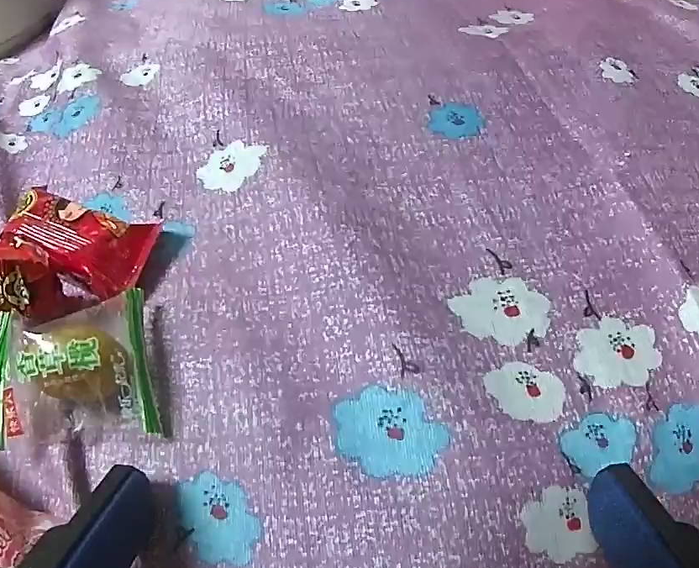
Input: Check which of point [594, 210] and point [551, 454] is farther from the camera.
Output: Point [594, 210].
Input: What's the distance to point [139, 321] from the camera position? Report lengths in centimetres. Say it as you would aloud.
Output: Twelve centimetres.
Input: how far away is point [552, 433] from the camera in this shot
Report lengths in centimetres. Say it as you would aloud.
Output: Eleven centimetres.
